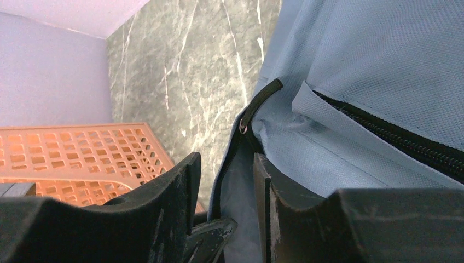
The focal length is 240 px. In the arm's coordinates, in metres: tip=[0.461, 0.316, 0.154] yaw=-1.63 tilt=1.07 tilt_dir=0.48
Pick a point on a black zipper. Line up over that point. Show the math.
Black zipper: pixel (244, 131)
Going straight down, the gripper lands at: (278, 152)
Offset right in the picture ≈ -0.026 m
Offset up in the picture ≈ 0.016 m
Picture right, in the arm's axes = (cos(yaw), sin(yaw)) = (cos(-1.63), sin(-1.63)) = (-0.059, -0.998)
Picture up, in the arm's axes = (-sin(yaw), cos(yaw)) = (0.998, -0.059)
Move = offset right × picture right + offset up × picture up = -0.026 × (-0.059, -0.998) + 0.016 × (0.998, -0.059) = (0.018, 0.025) m
Target = tip + move = (0.461, 0.316) + (0.018, 0.025) = (0.479, 0.341) m
Distance to move = √(0.018² + 0.025²) = 0.031 m
Lined up before the move (within 0.02 m)? 0.031 ≥ 0.02, so no
